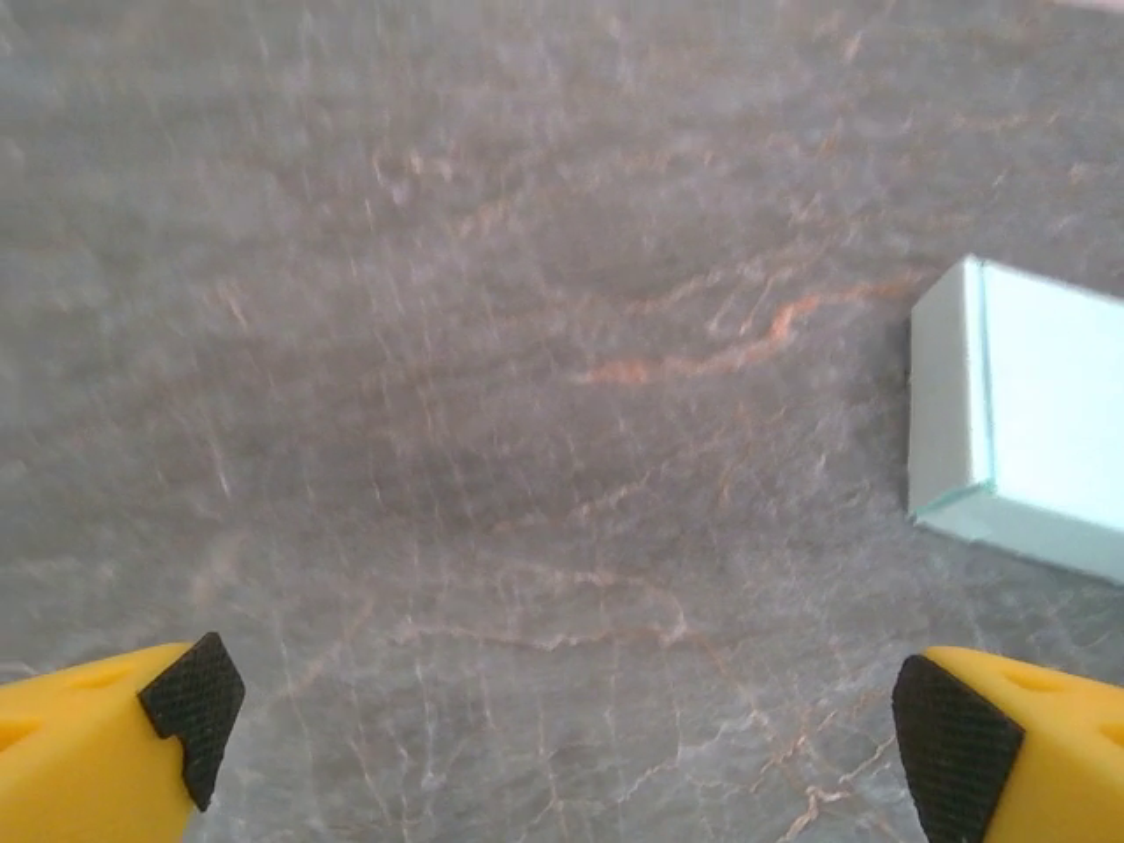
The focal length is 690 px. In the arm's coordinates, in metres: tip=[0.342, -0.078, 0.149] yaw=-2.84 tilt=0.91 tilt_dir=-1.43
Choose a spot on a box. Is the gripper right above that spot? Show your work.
Box: pixel (1037, 422)
Spot straight below the gripper: (480, 719)
Error right in the picture ≈ 0.193 m
Error up in the picture ≈ 0.097 m
Picture right, in the arm's axes = (cos(yaw), sin(yaw)) = (cos(-2.84), sin(-2.84)) = (-0.955, -0.297)
Picture up, in the arm's axes = (-sin(yaw), cos(yaw)) = (0.297, -0.955)
Move = error right × picture right + error up × picture up = 0.193 × (-0.955, -0.297) + 0.097 × (0.297, -0.955) = (-0.156, -0.150) m
Target = tip + move = (0.342, -0.078) + (-0.156, -0.150) = (0.186, -0.228) m
Distance to move = √((-0.156)² + (-0.150)²) = 0.216 m
Lined up (within 0.02 m)? 0.216 ≥ 0.02, so no
